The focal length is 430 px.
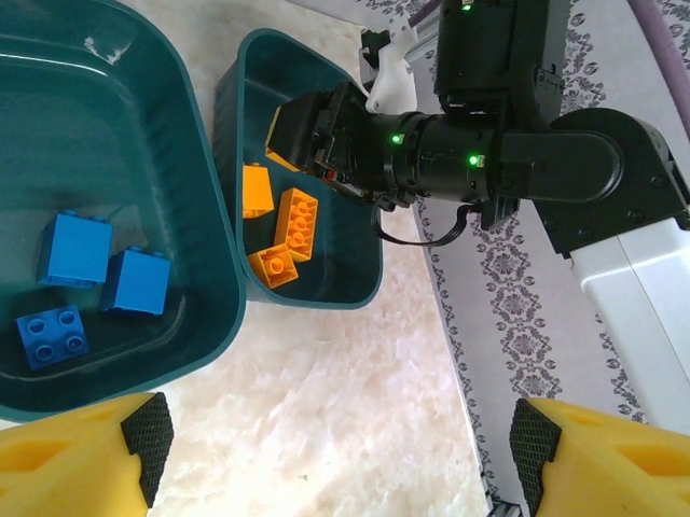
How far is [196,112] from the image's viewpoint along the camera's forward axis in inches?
11.79

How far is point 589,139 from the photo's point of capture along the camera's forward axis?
196 mm

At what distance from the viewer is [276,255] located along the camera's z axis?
36.2 cm

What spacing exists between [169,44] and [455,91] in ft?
0.660

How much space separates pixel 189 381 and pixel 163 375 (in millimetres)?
84

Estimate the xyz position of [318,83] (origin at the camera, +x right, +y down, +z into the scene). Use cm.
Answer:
(-2.0, -18.5, 43.8)

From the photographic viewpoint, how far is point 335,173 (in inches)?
12.07

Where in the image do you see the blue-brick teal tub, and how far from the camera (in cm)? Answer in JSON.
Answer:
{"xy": [205, 269], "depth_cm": 31.4}

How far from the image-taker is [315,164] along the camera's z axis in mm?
312

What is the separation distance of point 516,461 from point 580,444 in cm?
2.7

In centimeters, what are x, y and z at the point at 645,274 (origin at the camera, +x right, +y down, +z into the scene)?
(15.0, 0.6, 20.4)

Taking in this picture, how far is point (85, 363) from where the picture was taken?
27.5 centimetres

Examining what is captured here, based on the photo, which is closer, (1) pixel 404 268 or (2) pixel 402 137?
(2) pixel 402 137

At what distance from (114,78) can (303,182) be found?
19.3cm

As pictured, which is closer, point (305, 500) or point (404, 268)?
point (305, 500)

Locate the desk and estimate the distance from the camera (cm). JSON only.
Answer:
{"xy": [356, 366], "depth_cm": 45.8}

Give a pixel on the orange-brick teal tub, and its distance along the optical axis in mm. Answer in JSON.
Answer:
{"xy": [322, 291], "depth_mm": 431}

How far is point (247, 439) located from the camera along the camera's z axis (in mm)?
352

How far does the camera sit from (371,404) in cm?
46.3

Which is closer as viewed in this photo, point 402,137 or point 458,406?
point 402,137
